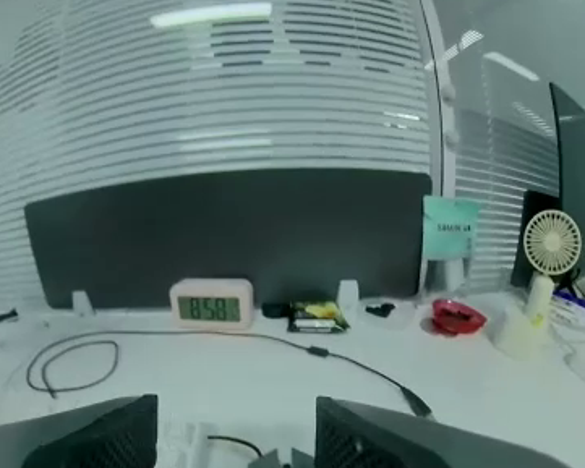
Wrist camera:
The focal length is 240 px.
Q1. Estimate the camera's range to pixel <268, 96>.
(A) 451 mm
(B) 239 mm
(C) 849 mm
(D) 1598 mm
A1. A

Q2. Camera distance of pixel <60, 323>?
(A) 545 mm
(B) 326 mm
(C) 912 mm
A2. B

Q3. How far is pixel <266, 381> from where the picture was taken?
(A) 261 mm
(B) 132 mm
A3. A

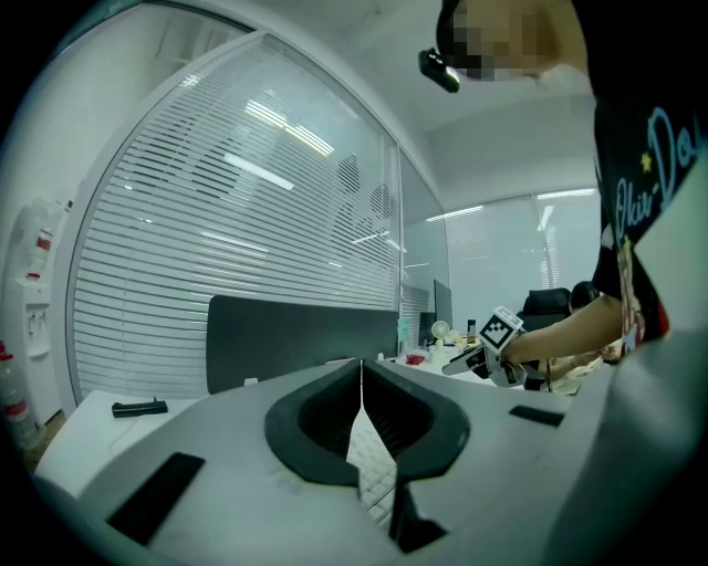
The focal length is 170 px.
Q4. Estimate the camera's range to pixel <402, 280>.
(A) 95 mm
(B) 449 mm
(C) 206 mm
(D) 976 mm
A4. D

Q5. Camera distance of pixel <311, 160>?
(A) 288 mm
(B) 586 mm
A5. B

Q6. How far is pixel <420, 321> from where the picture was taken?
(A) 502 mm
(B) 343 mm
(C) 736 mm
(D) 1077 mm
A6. D

